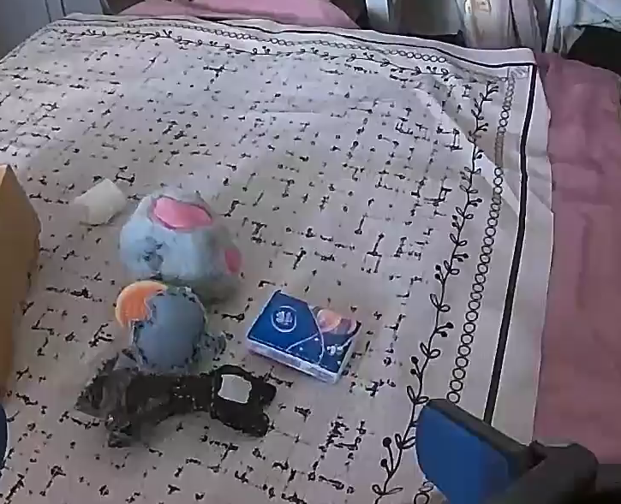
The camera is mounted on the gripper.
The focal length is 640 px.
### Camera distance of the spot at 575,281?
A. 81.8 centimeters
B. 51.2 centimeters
B

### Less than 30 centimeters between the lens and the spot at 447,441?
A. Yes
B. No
A

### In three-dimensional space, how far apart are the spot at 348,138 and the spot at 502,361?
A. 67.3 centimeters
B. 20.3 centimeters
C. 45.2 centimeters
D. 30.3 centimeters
D

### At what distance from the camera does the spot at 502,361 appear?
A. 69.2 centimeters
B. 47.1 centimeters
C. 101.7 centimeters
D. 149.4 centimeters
B

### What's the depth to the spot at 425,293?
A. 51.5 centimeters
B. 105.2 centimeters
A

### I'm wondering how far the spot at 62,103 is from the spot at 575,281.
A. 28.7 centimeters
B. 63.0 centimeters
B

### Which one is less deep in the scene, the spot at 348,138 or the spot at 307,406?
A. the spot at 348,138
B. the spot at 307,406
B

